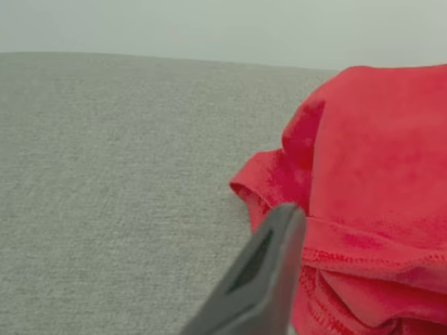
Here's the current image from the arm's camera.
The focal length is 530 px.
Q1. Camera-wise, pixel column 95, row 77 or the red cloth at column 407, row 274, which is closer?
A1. red cloth at column 407, row 274

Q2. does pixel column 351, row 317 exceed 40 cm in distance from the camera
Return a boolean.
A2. false

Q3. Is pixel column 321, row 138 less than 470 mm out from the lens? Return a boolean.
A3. true

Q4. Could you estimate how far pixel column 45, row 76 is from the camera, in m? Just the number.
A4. 0.448

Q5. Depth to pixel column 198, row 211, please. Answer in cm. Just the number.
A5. 28.0

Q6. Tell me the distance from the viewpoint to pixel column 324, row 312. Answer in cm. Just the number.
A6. 20.1

